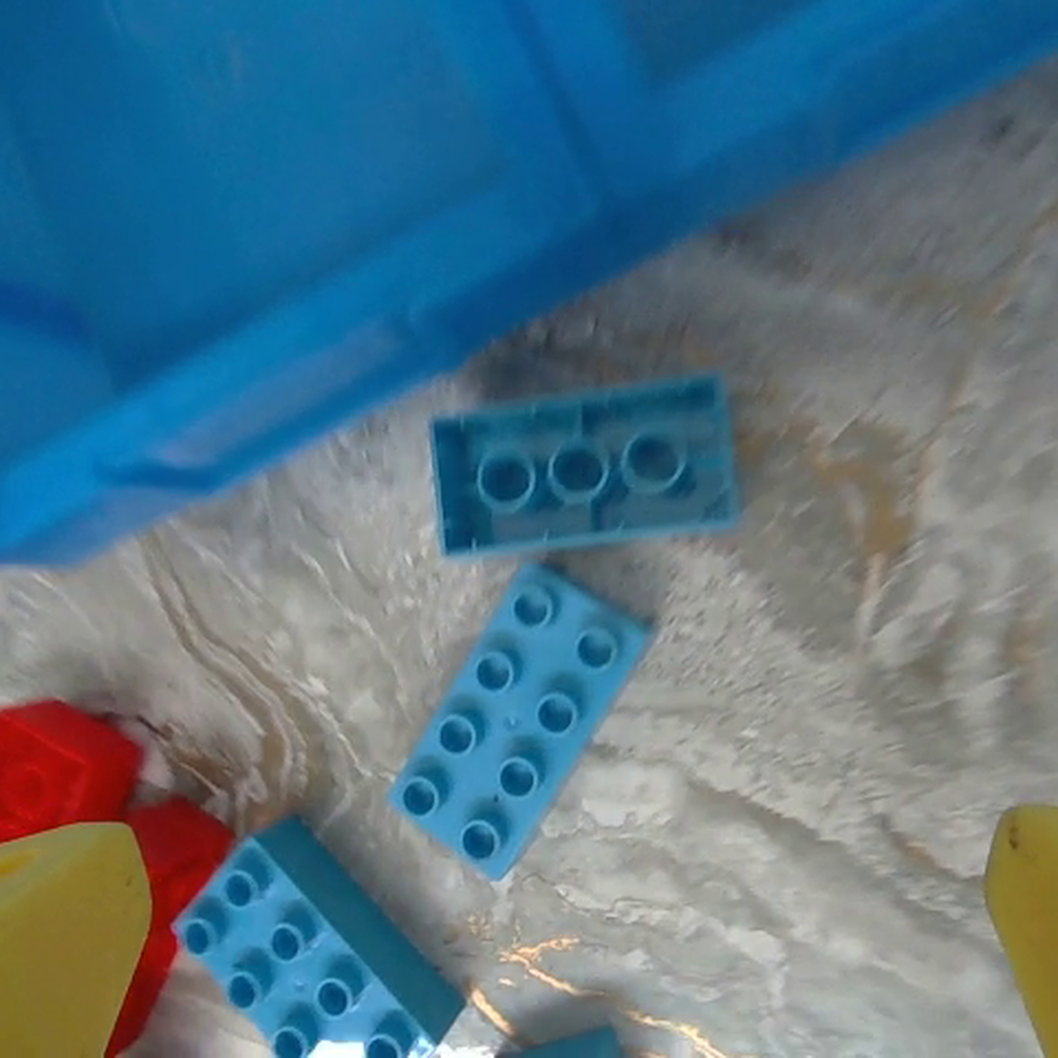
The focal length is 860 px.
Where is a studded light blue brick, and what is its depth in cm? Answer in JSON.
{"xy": [519, 717], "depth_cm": 18.7}
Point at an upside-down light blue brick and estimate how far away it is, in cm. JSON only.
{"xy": [585, 468], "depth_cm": 18.7}
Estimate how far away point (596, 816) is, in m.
0.200
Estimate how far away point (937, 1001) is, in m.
0.181
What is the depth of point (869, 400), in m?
0.190
